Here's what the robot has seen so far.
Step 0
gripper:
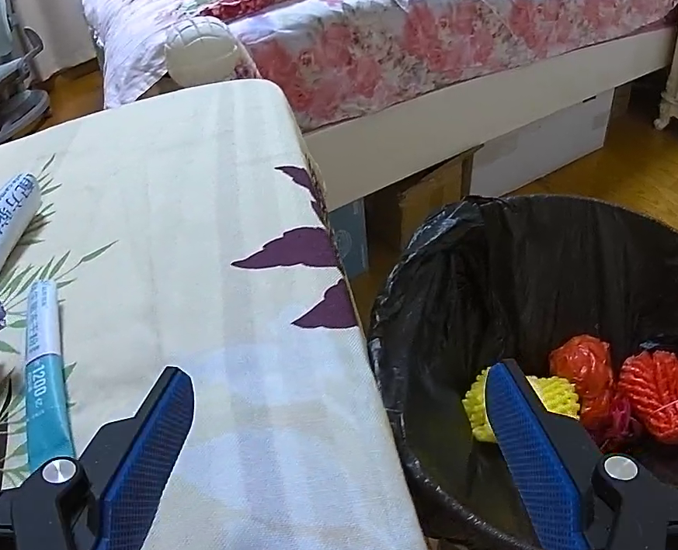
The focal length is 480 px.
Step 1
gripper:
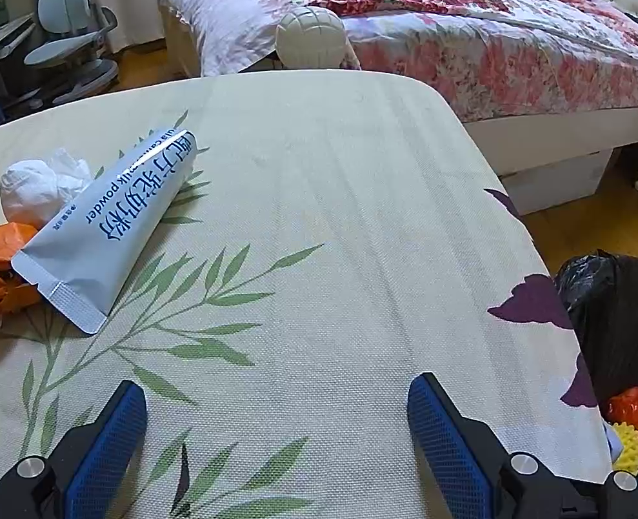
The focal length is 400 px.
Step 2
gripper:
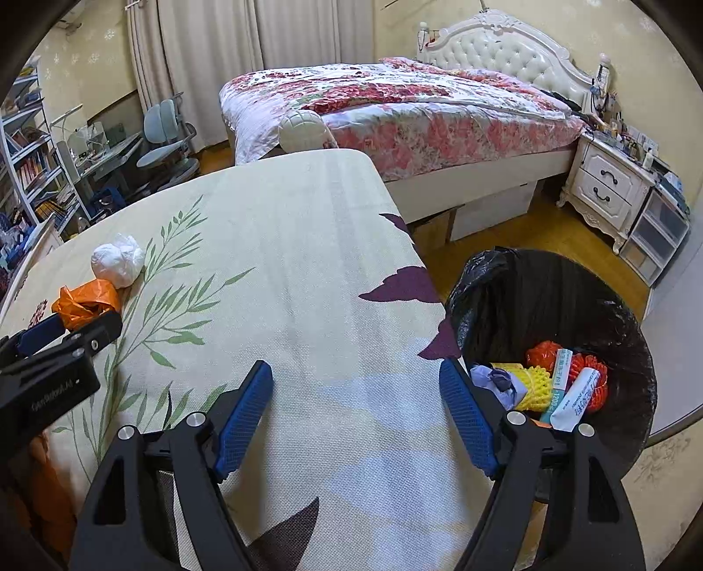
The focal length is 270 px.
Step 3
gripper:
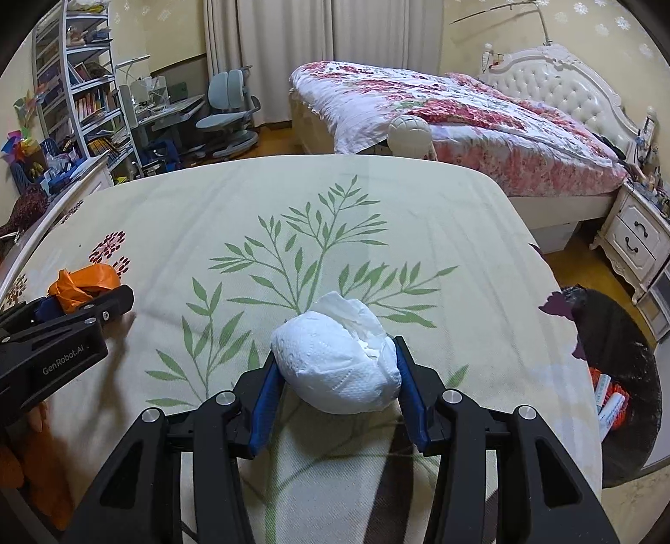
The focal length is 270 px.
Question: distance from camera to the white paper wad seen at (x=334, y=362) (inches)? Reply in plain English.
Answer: The camera is 3.3 inches from the white paper wad seen at (x=334, y=362).

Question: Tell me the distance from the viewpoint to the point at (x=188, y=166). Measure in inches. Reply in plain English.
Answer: 80.1 inches.

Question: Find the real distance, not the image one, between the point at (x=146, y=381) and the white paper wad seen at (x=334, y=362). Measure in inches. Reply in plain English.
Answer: Roughly 4.8 inches in a straight line.

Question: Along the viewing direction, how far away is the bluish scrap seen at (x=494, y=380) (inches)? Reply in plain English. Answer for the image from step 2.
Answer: Somewhere near 8.3 inches.

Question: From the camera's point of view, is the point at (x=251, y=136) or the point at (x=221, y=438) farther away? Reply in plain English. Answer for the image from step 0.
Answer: The farther one is the point at (x=251, y=136).

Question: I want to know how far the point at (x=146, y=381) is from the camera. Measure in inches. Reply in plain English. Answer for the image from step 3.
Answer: It's 4.6 inches away.

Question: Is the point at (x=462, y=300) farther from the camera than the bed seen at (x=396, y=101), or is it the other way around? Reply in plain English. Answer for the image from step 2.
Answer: It's the bed seen at (x=396, y=101).

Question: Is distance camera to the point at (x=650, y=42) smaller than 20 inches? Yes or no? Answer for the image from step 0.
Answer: no

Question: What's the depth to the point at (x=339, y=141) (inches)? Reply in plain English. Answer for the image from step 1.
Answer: I'd say 8.5 inches.

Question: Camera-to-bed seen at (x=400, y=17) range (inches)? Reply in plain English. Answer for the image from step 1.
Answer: It's about 20.9 inches away.

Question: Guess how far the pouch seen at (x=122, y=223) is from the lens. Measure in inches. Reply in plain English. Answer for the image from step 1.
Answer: It's about 5.6 inches away.

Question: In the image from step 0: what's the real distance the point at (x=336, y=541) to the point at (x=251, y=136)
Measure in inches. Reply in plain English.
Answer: Somewhere around 9.7 inches.

